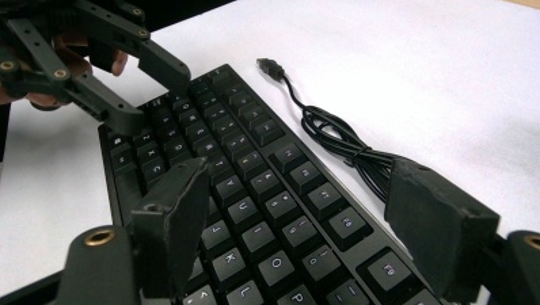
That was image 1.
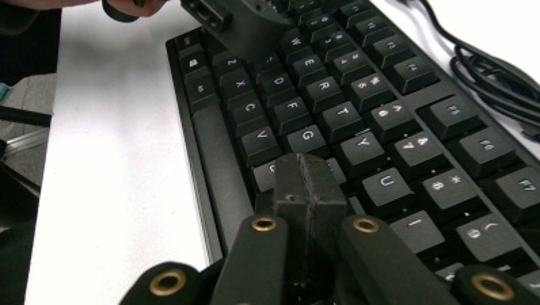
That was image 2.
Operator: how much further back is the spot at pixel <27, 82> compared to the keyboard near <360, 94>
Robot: Approximately 1.273 m
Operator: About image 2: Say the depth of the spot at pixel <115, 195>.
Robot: Approximately 0.156 m
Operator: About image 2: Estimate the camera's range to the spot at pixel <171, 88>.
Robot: Approximately 0.193 m
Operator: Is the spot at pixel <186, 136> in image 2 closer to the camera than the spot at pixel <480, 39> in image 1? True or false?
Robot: True
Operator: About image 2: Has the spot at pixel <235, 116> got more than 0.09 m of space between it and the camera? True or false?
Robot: True
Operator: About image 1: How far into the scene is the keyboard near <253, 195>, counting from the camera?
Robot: Approximately 0.173 m
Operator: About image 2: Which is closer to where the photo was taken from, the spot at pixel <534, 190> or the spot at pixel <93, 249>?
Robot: The spot at pixel <534, 190>
